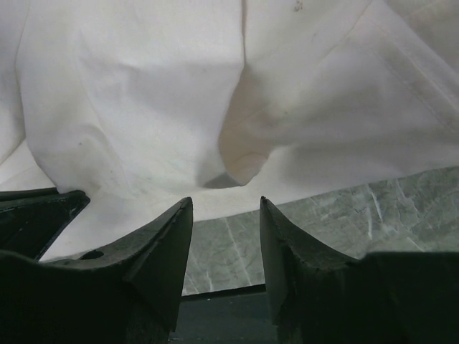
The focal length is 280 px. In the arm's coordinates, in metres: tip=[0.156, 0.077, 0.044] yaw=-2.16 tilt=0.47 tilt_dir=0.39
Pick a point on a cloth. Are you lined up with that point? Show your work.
Cloth: at (140, 104)
Spot straight below the gripper: (239, 184)
Offset right in the picture ~ -0.061 m
Offset up in the picture ~ 0.040 m
Picture right, in the arm's axes = (cos(yaw), sin(yaw)) = (cos(-2.16), sin(-2.16)) = (-0.556, -0.831)
Picture up, in the arm's axes = (-sin(yaw), cos(yaw)) = (0.831, -0.556)
Move = offset right * picture right + offset up * picture up = -0.061 * (-0.556, -0.831) + 0.040 * (0.831, -0.556) = (0.067, 0.028) m
Goal = tip + move = (0.156, 0.077) + (0.067, 0.028) = (0.223, 0.105) m
Distance to move = sqrt(0.067**2 + 0.028**2) = 0.073 m
Lined up (within 0.02 m)? 0.073 >= 0.02, so no
